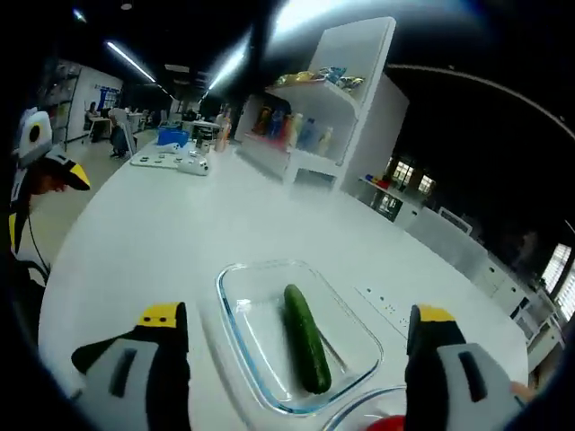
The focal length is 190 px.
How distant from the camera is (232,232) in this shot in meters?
0.389

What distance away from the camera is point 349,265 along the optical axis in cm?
41.9

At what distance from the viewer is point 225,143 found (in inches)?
45.02

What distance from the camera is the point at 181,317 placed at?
0.240ft

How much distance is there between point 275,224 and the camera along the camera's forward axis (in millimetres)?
484

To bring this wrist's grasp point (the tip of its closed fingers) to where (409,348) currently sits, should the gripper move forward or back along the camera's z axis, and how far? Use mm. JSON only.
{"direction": "back", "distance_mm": 59}

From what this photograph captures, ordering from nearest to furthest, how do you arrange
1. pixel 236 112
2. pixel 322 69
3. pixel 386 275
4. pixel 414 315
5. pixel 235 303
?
1. pixel 414 315
2. pixel 235 303
3. pixel 386 275
4. pixel 322 69
5. pixel 236 112

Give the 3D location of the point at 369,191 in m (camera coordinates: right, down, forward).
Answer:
(1.111, -0.370, 2.765)

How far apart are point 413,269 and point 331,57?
144.9 cm

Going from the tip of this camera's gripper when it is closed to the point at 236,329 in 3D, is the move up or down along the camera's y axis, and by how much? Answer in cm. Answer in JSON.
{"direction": "down", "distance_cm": 4.9}

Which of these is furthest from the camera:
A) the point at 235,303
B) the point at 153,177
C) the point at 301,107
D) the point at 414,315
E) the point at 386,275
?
the point at 301,107

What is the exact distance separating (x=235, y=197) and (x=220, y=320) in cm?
41.6

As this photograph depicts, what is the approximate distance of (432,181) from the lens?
280.6 cm

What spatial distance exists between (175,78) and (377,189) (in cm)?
684.2

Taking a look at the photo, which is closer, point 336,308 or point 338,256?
point 336,308

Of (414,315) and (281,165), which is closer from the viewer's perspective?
(414,315)

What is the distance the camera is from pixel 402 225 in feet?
6.687

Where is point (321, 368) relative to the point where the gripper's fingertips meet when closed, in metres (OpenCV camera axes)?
(0.013, 0.104, 0.020)

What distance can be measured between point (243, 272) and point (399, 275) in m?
0.396

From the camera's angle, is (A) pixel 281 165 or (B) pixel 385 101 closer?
(A) pixel 281 165

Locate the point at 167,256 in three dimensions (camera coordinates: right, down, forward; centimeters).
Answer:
(-21.5, 6.7, 25.5)

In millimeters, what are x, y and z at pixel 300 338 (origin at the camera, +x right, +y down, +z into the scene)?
(3, 144, 189)

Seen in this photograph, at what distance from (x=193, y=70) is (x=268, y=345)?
7.145 meters

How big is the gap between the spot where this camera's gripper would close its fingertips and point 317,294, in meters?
0.193

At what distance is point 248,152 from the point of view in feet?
4.035

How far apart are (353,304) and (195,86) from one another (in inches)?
282.19

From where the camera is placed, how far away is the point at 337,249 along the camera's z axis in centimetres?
47.0
